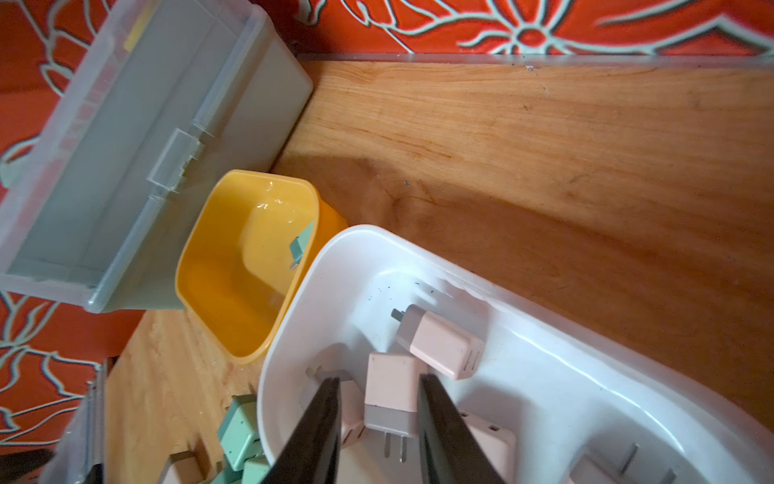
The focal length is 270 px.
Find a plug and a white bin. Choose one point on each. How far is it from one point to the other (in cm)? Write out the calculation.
Plug: at (428, 335), depth ≈ 16.8 cm
White bin: at (181, 105), depth ≈ 33.7 cm
Offset in the image plane ≈ 34.6 cm
Depth offset = 33.7 - 16.8 = 16.9 cm
Straight-line distance = sqrt(offset in the image plane^2 + depth offset^2) = sqrt(34.6^2 + 16.9^2) = 38.5 cm
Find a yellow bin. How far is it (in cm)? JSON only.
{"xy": [238, 281], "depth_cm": 39.1}
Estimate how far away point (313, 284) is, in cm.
21.8
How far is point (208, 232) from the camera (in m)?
0.38
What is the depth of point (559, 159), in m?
0.20
